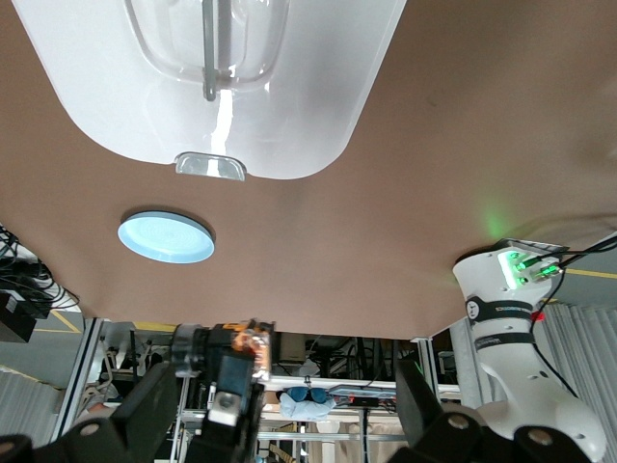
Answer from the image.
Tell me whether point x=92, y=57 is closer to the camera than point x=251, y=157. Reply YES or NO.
YES
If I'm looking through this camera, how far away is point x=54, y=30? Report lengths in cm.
24.0 centimetres
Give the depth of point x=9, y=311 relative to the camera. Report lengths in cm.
96.1 centimetres
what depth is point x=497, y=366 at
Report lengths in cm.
67.5 centimetres
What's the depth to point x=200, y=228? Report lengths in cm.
70.1 centimetres
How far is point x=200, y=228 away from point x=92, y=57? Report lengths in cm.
46.3 centimetres
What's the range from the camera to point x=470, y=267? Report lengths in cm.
78.3 centimetres
